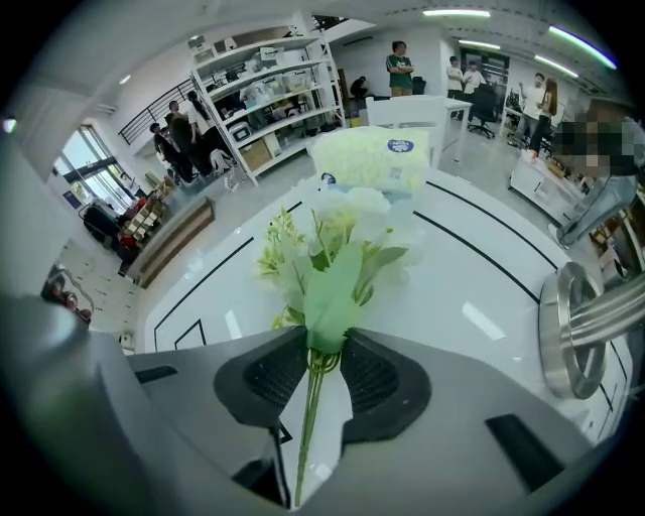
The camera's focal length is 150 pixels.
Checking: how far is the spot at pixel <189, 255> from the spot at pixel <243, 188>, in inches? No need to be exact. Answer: approx 54 in
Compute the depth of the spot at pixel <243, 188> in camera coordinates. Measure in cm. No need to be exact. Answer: I'd say 231 cm.
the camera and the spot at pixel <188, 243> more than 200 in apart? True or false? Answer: false
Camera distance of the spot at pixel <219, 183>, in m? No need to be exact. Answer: Its depth is about 2.77 m.
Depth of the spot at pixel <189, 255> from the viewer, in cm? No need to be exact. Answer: I'd say 184 cm.
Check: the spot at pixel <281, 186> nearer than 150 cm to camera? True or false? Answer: false
